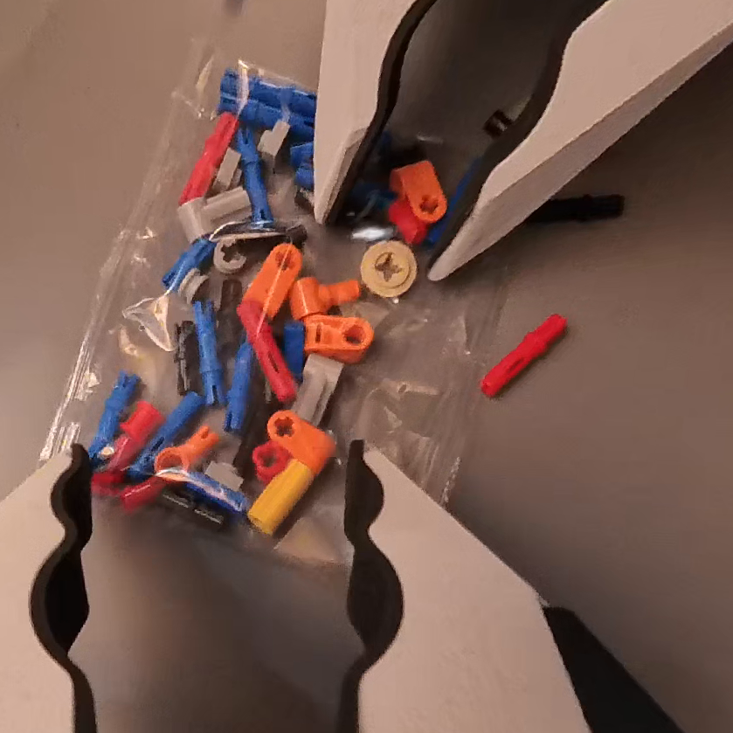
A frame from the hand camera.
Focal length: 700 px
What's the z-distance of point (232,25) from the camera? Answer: The camera is 189 mm from point (232,25).
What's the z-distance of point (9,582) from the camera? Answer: The camera is 83 mm from point (9,582).
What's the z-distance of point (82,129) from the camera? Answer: The camera is 174 mm from point (82,129).
